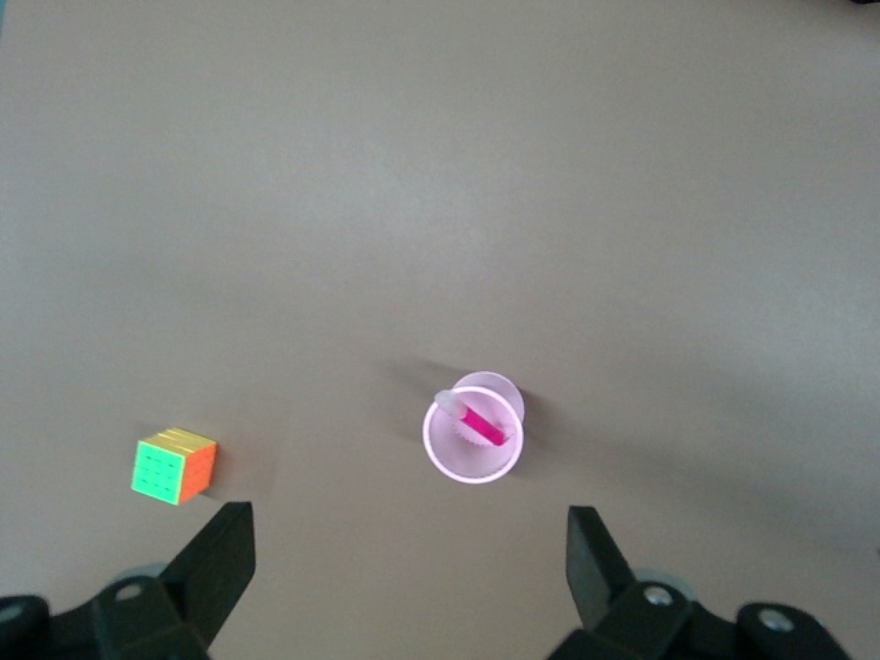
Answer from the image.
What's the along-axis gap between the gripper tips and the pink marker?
approximately 29.9 centimetres

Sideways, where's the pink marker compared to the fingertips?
1.3 centimetres to the right

